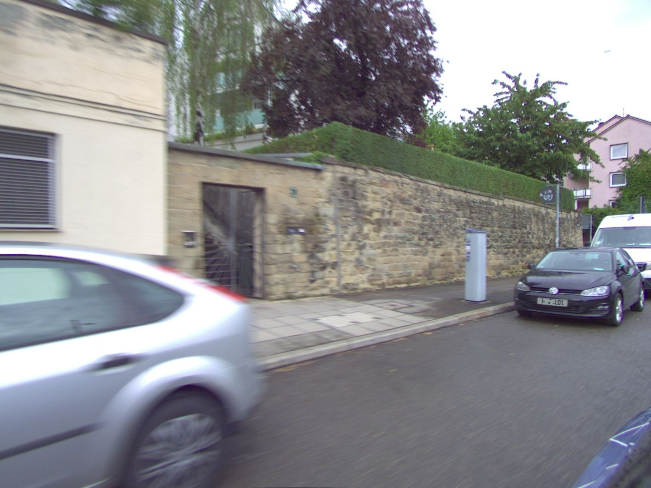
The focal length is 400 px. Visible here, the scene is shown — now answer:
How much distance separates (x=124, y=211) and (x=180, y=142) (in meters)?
1.60

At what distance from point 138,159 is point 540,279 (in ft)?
25.5

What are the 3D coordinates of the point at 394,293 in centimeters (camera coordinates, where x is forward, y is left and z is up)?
(1031, -172, -118)

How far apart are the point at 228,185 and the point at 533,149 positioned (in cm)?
1949

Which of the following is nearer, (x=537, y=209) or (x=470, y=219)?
(x=470, y=219)

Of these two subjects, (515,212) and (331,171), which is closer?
(331,171)

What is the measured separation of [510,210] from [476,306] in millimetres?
9230

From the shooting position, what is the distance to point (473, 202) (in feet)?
48.5

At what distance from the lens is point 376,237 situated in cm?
1084

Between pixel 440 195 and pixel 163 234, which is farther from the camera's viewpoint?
pixel 440 195

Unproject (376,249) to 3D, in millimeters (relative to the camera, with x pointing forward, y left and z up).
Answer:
(10818, -1341, -151)

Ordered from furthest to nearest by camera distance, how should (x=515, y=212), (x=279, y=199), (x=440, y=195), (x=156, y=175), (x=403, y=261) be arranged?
(x=515, y=212) → (x=440, y=195) → (x=403, y=261) → (x=279, y=199) → (x=156, y=175)

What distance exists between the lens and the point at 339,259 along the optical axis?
9842 millimetres

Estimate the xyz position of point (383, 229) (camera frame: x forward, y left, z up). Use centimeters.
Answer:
(1105, -155, 39)

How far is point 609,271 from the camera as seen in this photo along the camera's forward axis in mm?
8135

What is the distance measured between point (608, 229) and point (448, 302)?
8.59m

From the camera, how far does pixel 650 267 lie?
11.8 metres

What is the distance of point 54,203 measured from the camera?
571 centimetres

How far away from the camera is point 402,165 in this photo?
12481 mm

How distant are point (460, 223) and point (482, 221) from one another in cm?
153

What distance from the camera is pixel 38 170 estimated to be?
5.56 m

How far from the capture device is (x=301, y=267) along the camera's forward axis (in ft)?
29.5

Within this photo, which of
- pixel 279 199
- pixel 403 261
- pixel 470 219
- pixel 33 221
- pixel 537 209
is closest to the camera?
pixel 33 221
